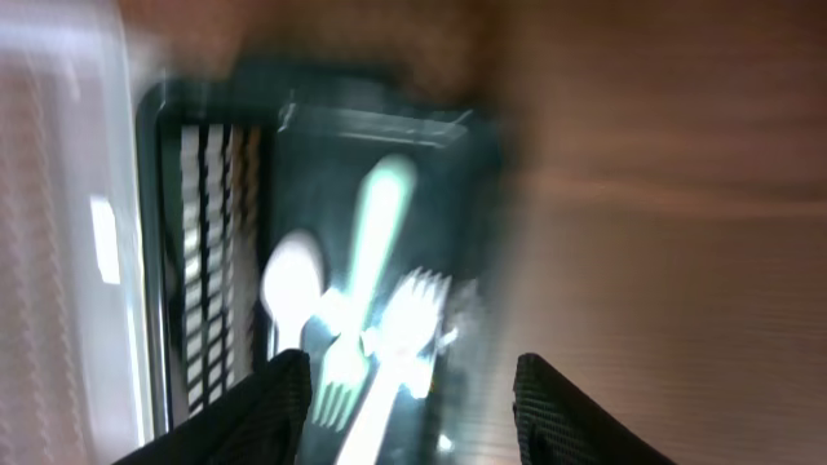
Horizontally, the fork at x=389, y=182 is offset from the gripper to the left.
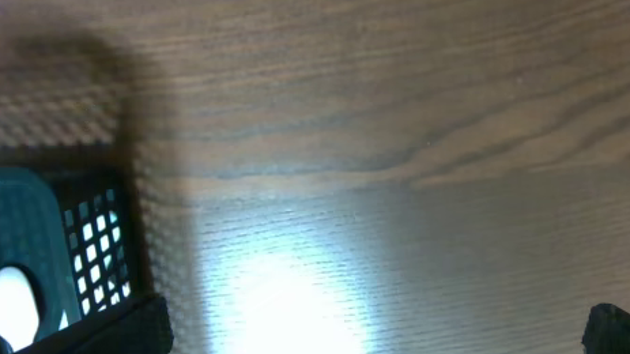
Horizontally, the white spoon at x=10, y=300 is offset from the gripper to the left.
